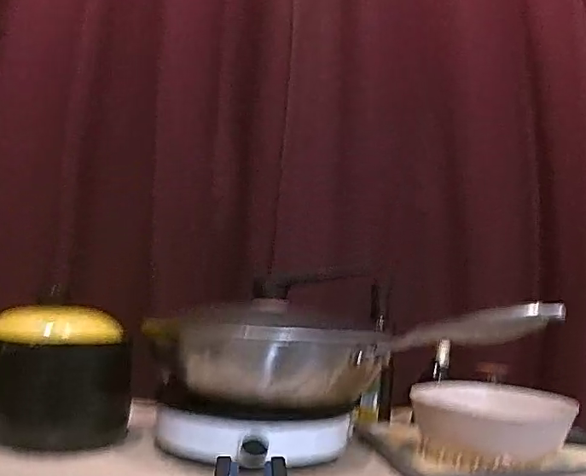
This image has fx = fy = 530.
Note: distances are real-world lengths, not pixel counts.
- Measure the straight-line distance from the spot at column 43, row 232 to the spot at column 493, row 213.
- 896 millimetres
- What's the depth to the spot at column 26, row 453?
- 533 millimetres
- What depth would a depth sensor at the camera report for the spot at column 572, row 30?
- 989 millimetres
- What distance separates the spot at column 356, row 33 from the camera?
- 1022 millimetres
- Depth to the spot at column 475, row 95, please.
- 1052 millimetres
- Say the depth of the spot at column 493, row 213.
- 1045 millimetres
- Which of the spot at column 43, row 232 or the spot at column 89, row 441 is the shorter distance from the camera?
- the spot at column 89, row 441
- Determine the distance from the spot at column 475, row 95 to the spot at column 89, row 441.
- 971 millimetres
